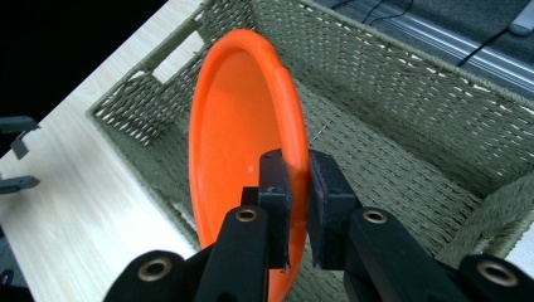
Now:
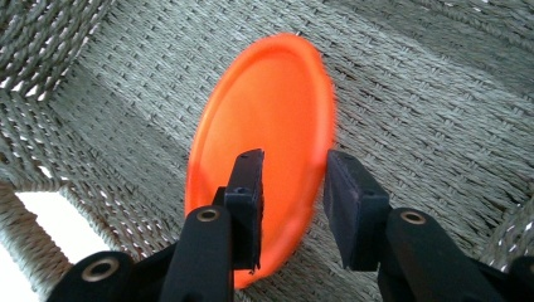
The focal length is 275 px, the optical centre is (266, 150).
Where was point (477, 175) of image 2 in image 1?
[426, 223]
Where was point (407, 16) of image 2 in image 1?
[389, 126]
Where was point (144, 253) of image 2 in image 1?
hidden
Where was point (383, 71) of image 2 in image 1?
[374, 155]
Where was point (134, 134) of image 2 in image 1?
hidden
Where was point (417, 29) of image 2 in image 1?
[394, 134]
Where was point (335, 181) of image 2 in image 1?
on the gripper
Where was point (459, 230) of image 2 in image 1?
hidden
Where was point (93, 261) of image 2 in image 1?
on the gripper
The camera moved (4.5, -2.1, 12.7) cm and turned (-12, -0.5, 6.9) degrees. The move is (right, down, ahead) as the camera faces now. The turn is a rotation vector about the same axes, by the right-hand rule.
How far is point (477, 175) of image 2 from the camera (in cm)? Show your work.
In image 1: (426, 223)
Lens distortion: small
Without the rotation = (426, 223) rotated by (12, 0.5, -6.9) degrees = (429, 145)
Parallax in x = 429 - 477 = -48 px
Pixels from centre = 429 - 266 = 163 px
Depth = (focal length * move right - pixels from centre * move ahead) / parallax = (275 * 4.5 - 163 * 12.7) / (-48) = (1237.5 - 2070.1) / (-48) = -832.6 / (-48) = 17.3 cm
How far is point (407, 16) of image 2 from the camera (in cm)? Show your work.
In image 1: (389, 126)
Lens distortion: small
Without the rotation = (389, 126) rotated by (12, 0.5, -6.9) degrees = (390, 50)
Parallax in y = 50 - 16 = 34 px
Pixels from centre = 50 - 150 = -100 px
Depth = (focal length * move down - pixels from centre * move ahead) / parallax = (275 * (-2.1) - (-100) * 12.7) / 34 = (-577.5 - (-1270)) / 34 = 692.5 / 34 = 20.4 cm
